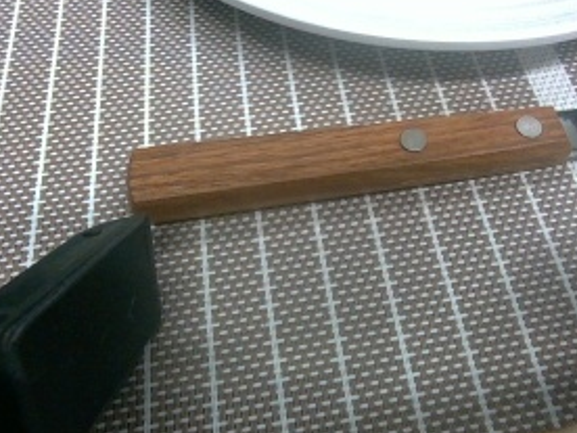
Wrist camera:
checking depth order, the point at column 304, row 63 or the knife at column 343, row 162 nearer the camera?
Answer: That's the knife at column 343, row 162.
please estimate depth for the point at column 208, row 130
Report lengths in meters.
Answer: Its depth is about 0.118 meters.
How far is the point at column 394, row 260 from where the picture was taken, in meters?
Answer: About 0.099 meters.
